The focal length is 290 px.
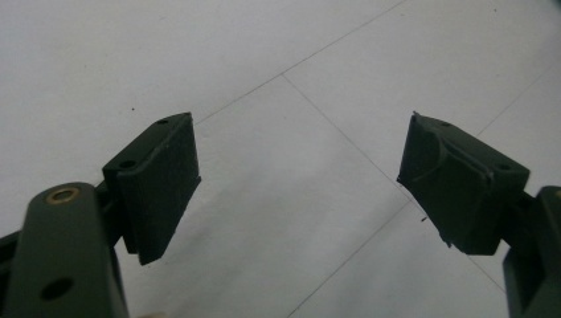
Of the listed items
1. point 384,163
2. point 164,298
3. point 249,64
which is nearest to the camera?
point 164,298

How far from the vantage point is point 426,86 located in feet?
0.529

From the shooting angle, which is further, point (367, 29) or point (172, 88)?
point (367, 29)

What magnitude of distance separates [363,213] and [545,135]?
111 millimetres

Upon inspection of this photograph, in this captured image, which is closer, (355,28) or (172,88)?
(172,88)

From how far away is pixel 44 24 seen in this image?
169mm

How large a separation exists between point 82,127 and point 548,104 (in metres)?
0.248

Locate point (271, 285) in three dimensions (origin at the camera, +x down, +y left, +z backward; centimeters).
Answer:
(4.9, 0.3, -11.1)

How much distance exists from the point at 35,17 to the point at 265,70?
5.66 inches

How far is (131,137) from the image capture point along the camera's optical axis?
13.7 centimetres

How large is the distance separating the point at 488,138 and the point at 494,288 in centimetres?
7.4

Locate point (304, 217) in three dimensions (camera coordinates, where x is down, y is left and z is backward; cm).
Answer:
(2.6, -1.1, -12.4)

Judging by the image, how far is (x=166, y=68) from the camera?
15.9cm

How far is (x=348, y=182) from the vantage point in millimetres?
133

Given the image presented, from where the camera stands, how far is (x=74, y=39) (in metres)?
0.165

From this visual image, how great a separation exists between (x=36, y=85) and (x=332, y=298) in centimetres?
17.8

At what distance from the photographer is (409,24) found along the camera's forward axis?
0.185m

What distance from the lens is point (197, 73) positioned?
6.23 inches

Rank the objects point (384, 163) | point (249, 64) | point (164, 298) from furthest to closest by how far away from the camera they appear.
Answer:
point (249, 64) → point (384, 163) → point (164, 298)

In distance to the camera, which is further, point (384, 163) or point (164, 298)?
point (384, 163)

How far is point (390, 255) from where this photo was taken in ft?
0.390

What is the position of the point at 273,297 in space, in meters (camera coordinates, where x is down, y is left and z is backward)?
(0.053, 0.002, -0.109)

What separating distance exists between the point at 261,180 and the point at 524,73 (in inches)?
6.68
